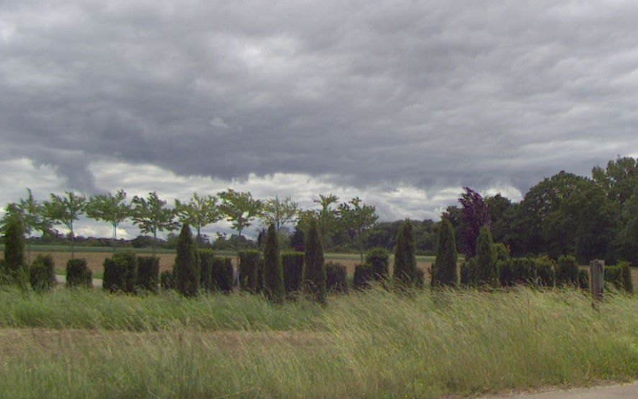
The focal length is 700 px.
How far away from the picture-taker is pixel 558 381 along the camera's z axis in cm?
818

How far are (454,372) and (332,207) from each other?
2008 cm

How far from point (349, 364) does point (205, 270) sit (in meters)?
14.2

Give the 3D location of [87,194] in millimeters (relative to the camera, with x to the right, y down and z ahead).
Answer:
(-8769, -132, 27434)

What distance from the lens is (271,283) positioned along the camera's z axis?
1957cm

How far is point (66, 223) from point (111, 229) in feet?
5.63

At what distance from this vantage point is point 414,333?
27.6 ft

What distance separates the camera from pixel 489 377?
26.6ft

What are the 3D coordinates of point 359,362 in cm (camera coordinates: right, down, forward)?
(46, 177, 785)

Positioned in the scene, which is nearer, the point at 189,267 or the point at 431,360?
the point at 431,360

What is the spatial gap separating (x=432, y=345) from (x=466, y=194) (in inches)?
794

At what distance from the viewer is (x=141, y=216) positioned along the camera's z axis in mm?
27746

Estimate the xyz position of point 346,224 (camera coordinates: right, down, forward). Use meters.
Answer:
(1.14, 0.98, 28.50)

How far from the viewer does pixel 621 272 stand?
24883 millimetres

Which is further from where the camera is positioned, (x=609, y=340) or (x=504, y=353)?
(x=609, y=340)

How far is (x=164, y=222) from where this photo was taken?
28.3m

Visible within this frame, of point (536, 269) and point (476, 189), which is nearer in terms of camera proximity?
point (536, 269)

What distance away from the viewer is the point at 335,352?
310 inches

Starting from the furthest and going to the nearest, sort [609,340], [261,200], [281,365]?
[261,200], [609,340], [281,365]

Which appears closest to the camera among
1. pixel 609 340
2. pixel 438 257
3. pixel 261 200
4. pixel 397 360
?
pixel 397 360

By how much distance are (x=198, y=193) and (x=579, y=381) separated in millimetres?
21278

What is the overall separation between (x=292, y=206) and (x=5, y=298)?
41.6 ft

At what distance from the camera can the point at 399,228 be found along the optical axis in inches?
778
